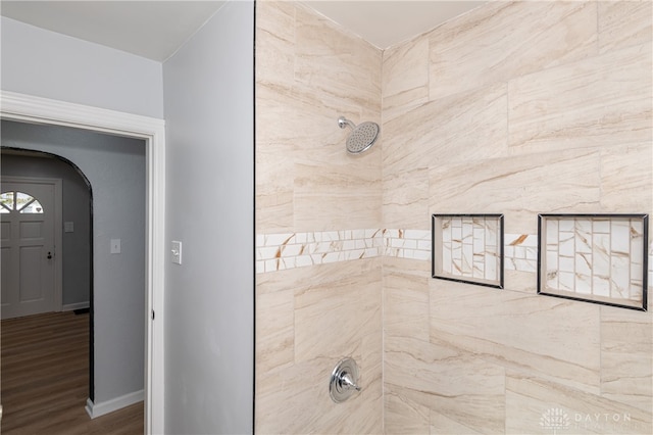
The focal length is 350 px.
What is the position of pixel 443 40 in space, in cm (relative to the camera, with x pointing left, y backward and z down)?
(-52, -153, -78)

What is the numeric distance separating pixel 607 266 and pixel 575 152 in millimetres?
392

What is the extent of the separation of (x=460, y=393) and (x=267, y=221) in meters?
1.10

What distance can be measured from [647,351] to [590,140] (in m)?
0.68

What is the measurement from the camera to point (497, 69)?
136 centimetres

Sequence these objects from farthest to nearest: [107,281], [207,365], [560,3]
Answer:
[107,281]
[207,365]
[560,3]

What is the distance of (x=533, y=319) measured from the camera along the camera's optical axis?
128cm

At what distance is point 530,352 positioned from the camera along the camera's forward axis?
4.23ft

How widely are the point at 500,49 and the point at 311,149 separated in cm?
84

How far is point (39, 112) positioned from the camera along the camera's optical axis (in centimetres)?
145

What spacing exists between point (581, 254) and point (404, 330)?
812 mm

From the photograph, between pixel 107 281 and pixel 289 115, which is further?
pixel 107 281

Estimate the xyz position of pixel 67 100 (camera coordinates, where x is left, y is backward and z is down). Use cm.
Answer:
(115, -154, -52)

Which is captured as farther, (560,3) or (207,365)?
(207,365)

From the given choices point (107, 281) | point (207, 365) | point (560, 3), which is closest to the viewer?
point (560, 3)

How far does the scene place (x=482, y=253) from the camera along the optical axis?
1456 millimetres

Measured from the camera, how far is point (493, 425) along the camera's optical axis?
1.38 meters

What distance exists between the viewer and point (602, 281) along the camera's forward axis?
3.81 feet

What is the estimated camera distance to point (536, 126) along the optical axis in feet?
4.13

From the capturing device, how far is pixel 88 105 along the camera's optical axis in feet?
5.21

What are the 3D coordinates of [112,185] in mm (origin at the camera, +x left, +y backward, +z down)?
(1612, -2609, -242)

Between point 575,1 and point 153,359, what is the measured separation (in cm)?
237
